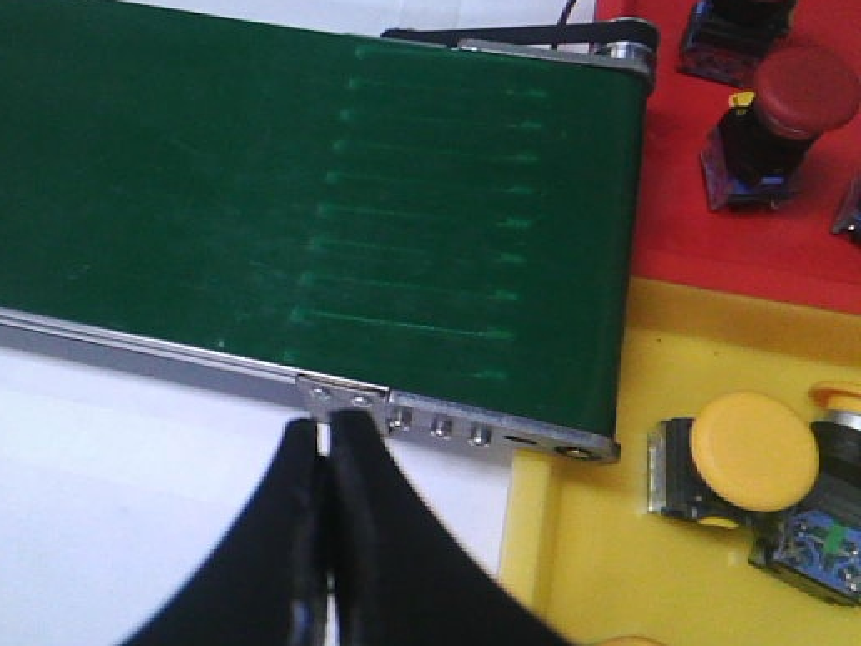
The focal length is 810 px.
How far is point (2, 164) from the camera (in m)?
0.341
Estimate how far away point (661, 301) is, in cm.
34.0
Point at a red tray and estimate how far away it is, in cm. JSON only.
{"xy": [785, 256], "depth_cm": 36.4}
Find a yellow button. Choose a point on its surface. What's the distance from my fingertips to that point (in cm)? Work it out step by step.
Where the fingertips would meet: pixel (337, 478), depth ≈ 11.7 cm
Yellow button: pixel (755, 453), depth ≈ 25.9 cm
Forward = object depth - fingertip depth = 25.9 - 11.7 = 14.2 cm
Right of the fingertips ≈ 13.2 cm
Down from the fingertips ≈ 3.0 cm
Distance = √(forward² + right² + down²) = √(14.2² + 13.2² + 3.0²) = 19.6 cm
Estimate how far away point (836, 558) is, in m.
0.290
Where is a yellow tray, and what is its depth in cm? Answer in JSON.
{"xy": [606, 570], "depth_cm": 32.0}
